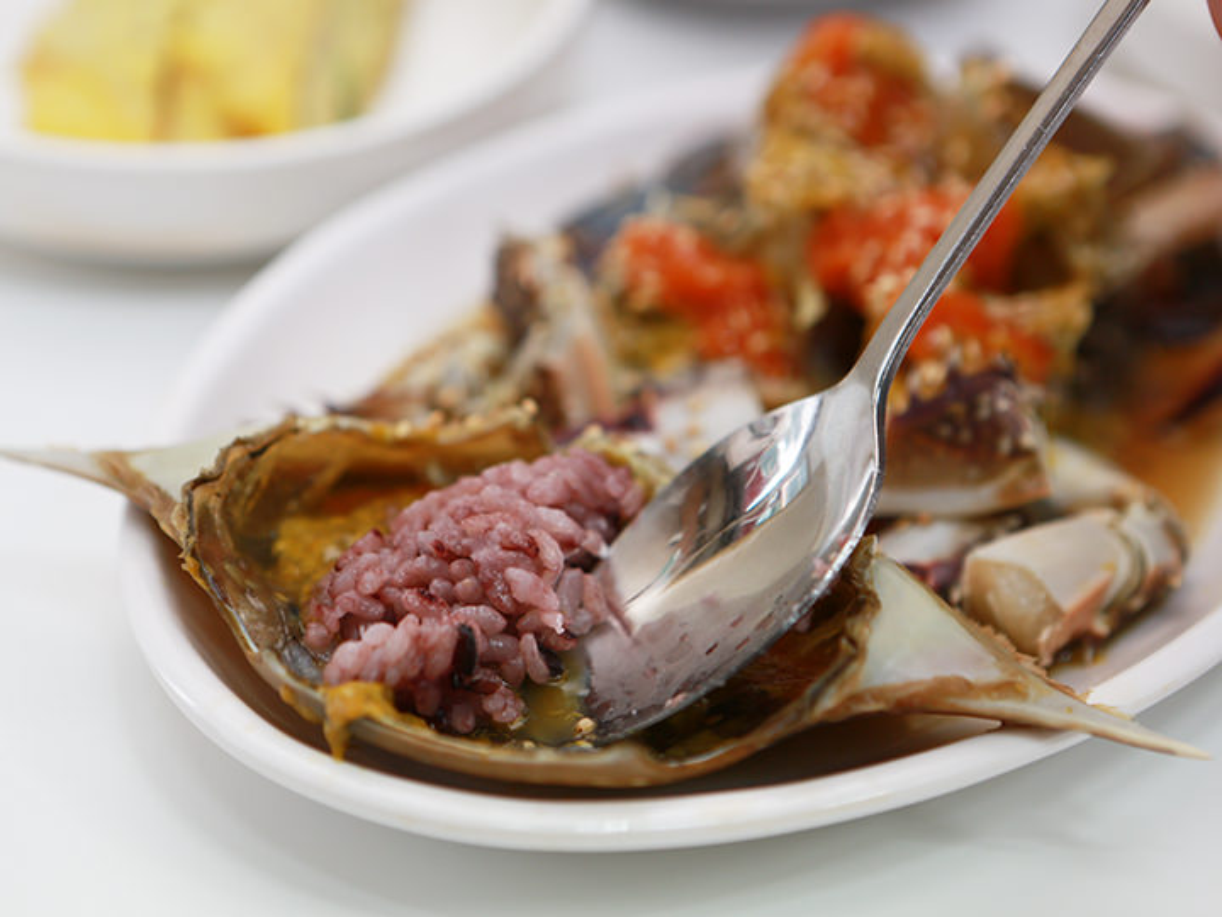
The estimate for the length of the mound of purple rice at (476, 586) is 50 mm.
